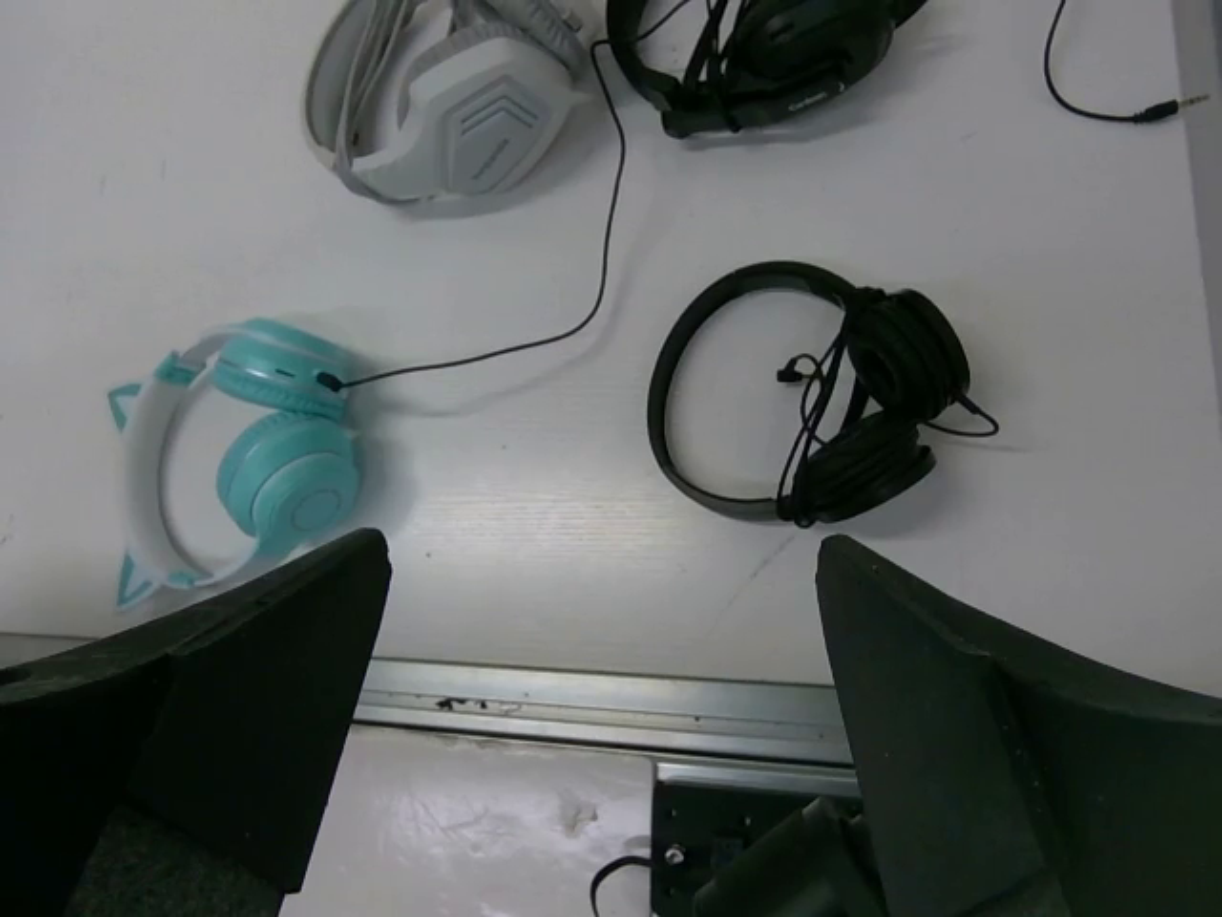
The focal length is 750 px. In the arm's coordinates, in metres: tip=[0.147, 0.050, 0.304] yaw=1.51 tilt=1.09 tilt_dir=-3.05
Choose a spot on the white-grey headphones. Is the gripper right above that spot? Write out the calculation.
White-grey headphones: at (485, 96)
Where the gripper would land: (770, 586)
Offset right in the picture ≈ -0.145 m
Offset up in the picture ≈ 0.283 m
Picture right, in the arm's axes = (cos(yaw), sin(yaw)) = (cos(1.51), sin(1.51)) = (0.061, 0.998)
Picture up, in the arm's axes = (-sin(yaw), cos(yaw)) = (-0.998, 0.061)
Move = offset right × picture right + offset up × picture up = -0.145 × (0.061, 0.998) + 0.283 × (-0.998, 0.061) = (-0.291, -0.127) m
New position = tip + move = (0.147, 0.050) + (-0.291, -0.127) = (-0.144, -0.077) m
Distance to move = √((-0.291)² + (-0.127)²) = 0.318 m
Lined up (within 0.02 m)? 0.318 ≥ 0.02, so no
